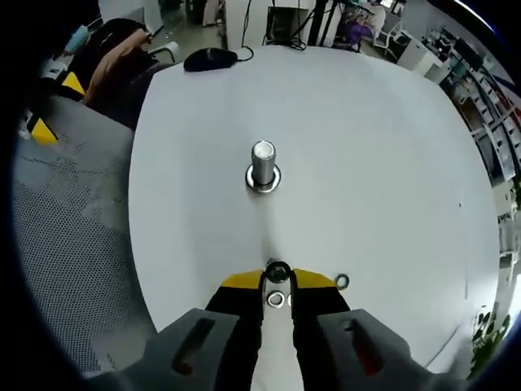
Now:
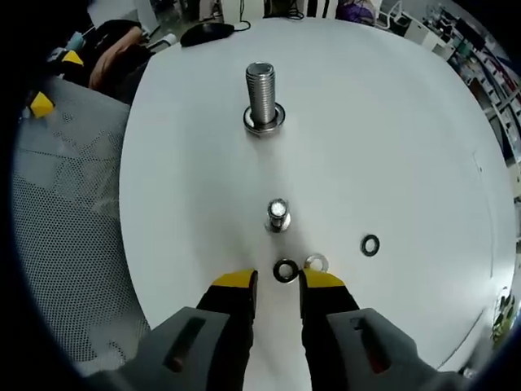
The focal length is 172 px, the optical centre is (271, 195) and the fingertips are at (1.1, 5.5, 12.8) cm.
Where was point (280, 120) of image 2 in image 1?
[277, 181]
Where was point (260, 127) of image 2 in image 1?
[258, 187]
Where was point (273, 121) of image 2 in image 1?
[271, 183]
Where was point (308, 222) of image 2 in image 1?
[295, 262]
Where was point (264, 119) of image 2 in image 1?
[264, 181]
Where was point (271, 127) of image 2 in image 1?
[268, 188]
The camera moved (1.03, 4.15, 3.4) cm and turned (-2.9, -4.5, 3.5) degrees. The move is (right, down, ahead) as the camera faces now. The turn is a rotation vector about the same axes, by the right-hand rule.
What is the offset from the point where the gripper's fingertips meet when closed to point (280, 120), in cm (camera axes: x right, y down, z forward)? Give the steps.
In image 1: (277, 181)
Lens distortion: too large to triangulate
Depth by eye ≈ 13.9 cm
Right of the camera ≈ 0.8 cm
Down from the camera ≈ -6.6 cm
Offset = (right, down, depth) − fingertips = (0.8, -6.6, 13.9) − (1.1, 5.5, 12.8) = (-0.3, -12.1, 1.1) cm
Would the fingertips close on that exact spot? no
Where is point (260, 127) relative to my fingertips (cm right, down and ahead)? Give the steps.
In image 1: (258, 187)
Lens distortion: small
Corrected for the turn = (258, 187) rotated by (2.9, 4.5, -3.5) degrees = (271, 179)
Shift in y = 179 − 127 = 52 px
Pixels from centre = 179 − 195 = -16 px
Depth = (focal length × move down − pixels from centre × move ahead) ÷ shift = (172 × 4.15 − (-16) × 3.4) ÷ 52 = (713.8 − (-54.4)) ÷ 52 = 768.2 ÷ 52 = 14.8 cm
Right of the camera ≈ -1.1 cm
Down from the camera ≈ -6.2 cm
Offset = (right, down, depth) − fingertips = (-1.1, -6.2, 14.8) − (1.1, 5.5, 12.8) = (-2.2, -11.7, 2.0) cm
Would the fingertips close on that exact spot? no
